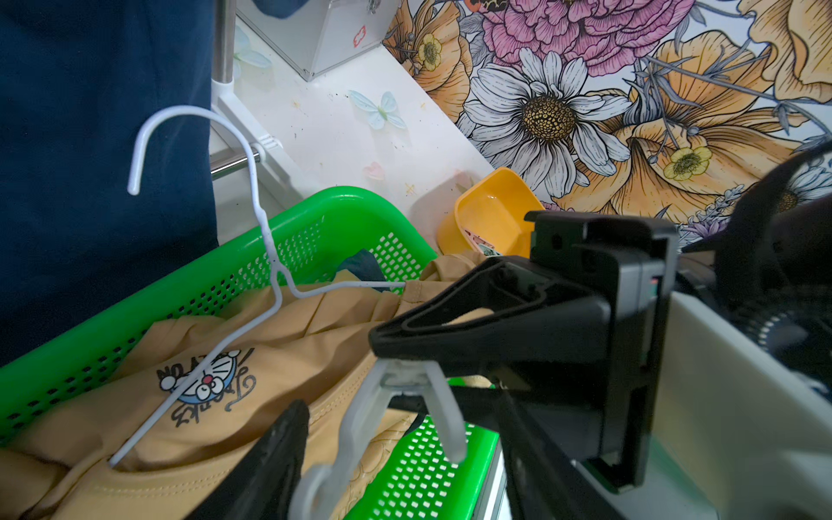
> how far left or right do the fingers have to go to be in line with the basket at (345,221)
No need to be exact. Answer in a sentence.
The left/right gap between the gripper fingers and the basket at (345,221) measures 0.07 meters left.
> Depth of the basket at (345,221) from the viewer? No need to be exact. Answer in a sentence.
The basket at (345,221) lies at roughly 0.31 meters from the camera.
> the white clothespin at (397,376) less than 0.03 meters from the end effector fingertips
Yep.
